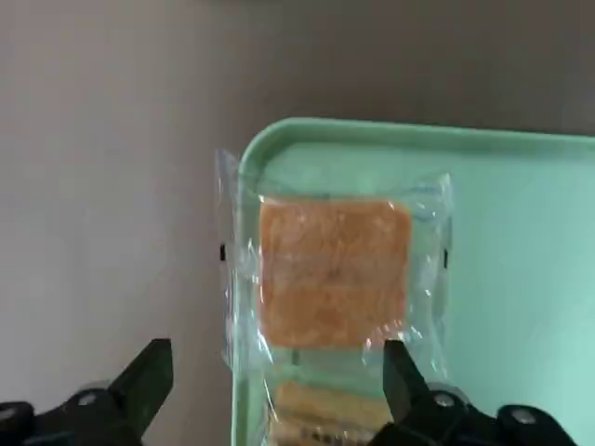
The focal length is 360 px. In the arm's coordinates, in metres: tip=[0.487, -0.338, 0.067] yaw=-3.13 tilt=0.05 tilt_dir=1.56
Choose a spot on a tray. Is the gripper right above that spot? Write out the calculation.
Tray: pixel (522, 285)
Where the gripper would land: (282, 328)
Offset right in the picture ≈ 0.143 m
Offset up in the picture ≈ 0.003 m
Picture right, in the arm's axes = (cos(yaw), sin(yaw)) = (cos(-3.13), sin(-3.13)) = (-1.000, -0.012)
Picture up, in the arm's axes = (-sin(yaw), cos(yaw)) = (0.012, -1.000)
Move = offset right * picture right + offset up * picture up = 0.143 * (-1.000, -0.012) + 0.003 * (0.012, -1.000) = (-0.143, -0.005) m
New position = tip + move = (0.487, -0.338) + (-0.143, -0.005) = (0.344, -0.343) m
Length of the move = sqrt((-0.143)^2 + (-0.005)^2) = 0.143 m
Lined up (within 0.02 m)? 0.143 >= 0.02, so no
